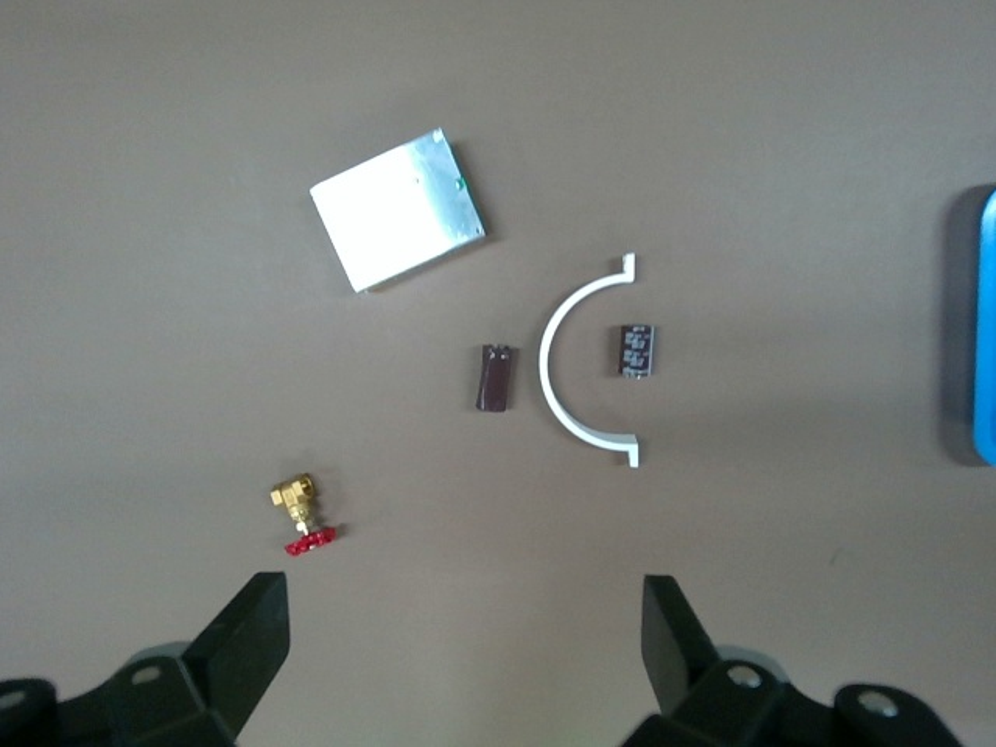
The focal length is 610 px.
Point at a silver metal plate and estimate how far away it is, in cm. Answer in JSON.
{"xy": [396, 210], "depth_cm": 53.7}
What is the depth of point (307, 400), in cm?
60.7
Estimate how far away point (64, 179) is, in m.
0.58
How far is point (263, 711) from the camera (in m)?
0.66
